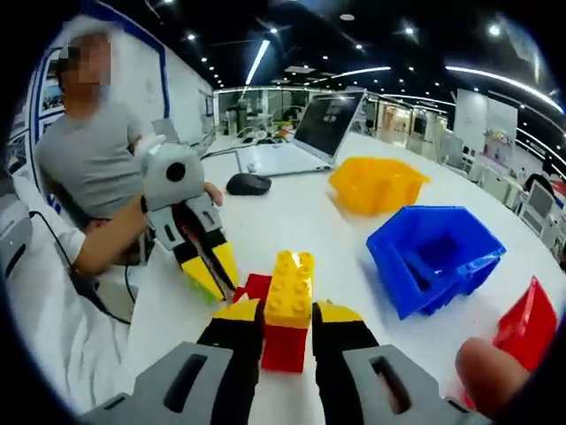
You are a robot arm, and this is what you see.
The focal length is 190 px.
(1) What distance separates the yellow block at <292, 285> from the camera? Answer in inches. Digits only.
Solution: 4.9
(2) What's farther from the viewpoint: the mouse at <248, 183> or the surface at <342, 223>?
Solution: mouse at <248, 183>
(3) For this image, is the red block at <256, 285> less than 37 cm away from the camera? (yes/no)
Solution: Yes
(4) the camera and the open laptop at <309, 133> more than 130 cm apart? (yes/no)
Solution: No
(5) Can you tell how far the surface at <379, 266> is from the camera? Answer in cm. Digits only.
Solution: 18.0
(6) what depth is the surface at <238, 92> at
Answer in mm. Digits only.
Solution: 5022
